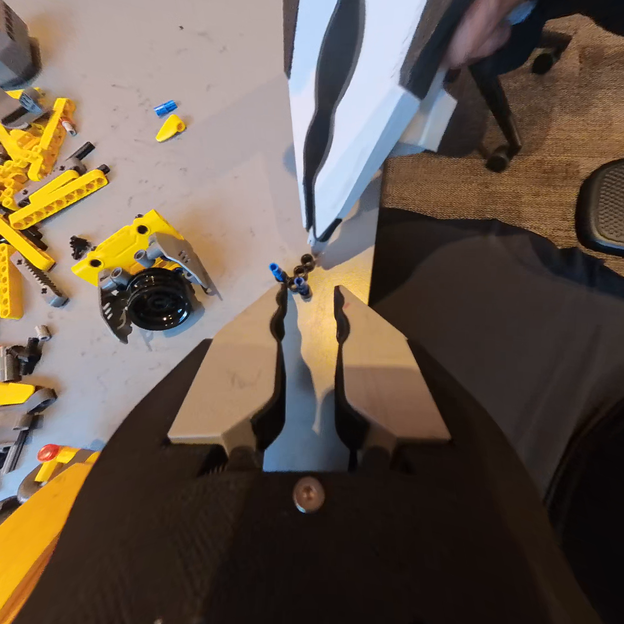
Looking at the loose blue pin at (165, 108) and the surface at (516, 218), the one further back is the surface at (516, 218).
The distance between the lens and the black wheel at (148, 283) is 13.7 centimetres.
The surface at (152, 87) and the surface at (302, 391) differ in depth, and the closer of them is the surface at (302, 391).
